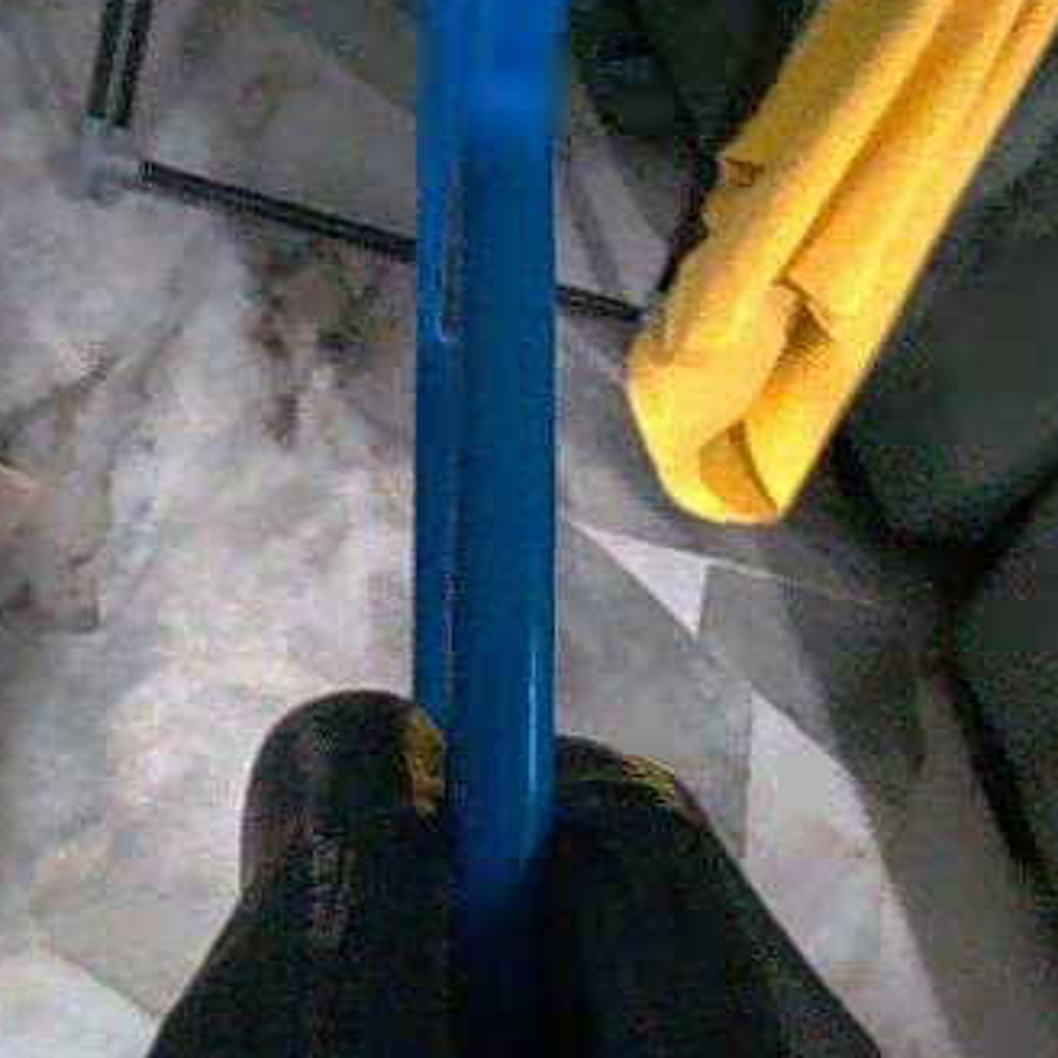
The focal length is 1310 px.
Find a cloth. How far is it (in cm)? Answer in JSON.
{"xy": [891, 98], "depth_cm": 66.4}
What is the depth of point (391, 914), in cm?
6.9
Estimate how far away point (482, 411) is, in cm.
7.7
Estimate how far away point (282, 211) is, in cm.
113.0
